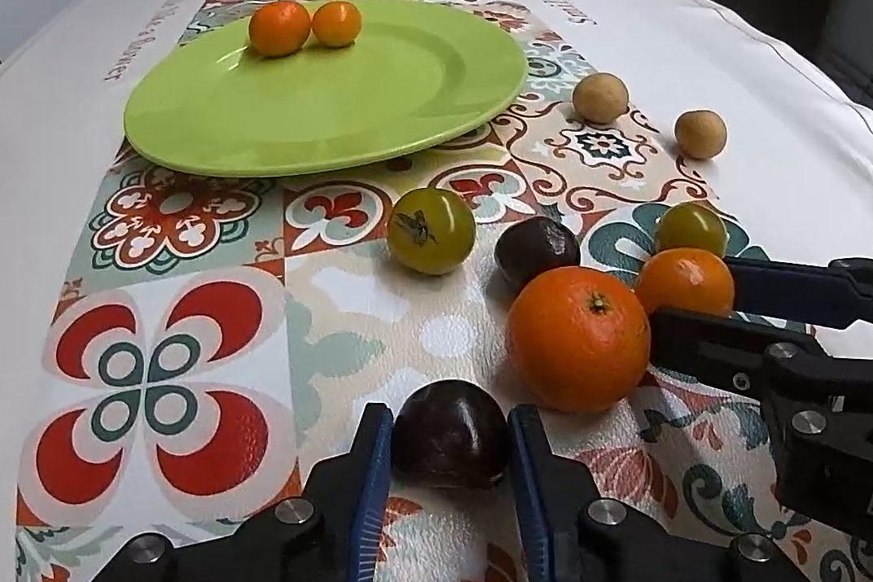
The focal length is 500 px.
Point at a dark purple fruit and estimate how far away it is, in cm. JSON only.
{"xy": [449, 432], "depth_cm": 10.6}
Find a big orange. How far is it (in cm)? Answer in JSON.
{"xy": [578, 339], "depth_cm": 11.9}
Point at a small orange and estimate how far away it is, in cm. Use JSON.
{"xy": [686, 282], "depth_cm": 13.8}
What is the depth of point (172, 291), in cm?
16.1
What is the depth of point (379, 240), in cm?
17.9
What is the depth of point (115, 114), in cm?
25.2
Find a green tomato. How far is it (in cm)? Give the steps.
Location: (432, 231)
Edges: (387, 223), (475, 241)
Size in pixels = √((475 - 387)² + (241 - 223)²) = 90 px
Actual size ≈ 2.9 cm
Distance = focal length × actual size / size in pixels = 500 × 2.9 / 90 = 16.1 cm
